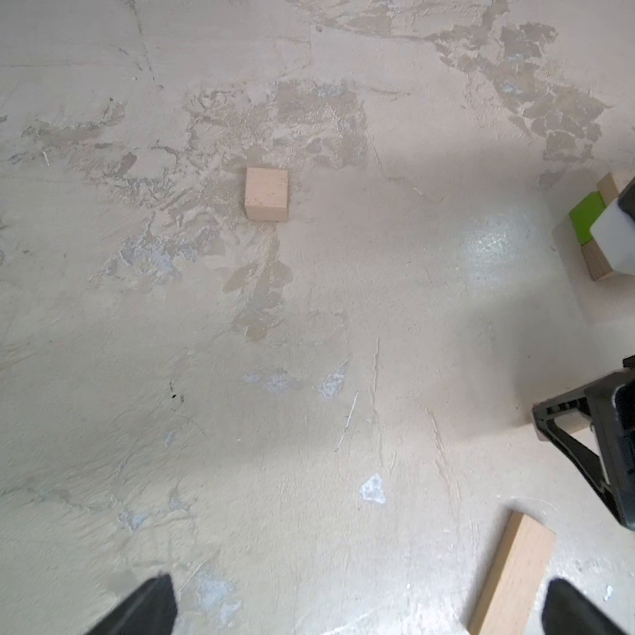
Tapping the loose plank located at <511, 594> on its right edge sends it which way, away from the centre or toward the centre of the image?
Toward the centre
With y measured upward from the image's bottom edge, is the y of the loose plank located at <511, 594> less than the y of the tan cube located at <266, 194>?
Yes
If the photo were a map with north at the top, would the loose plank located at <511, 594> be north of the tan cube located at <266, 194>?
No
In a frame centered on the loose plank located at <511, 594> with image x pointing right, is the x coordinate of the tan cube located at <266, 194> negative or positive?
Negative
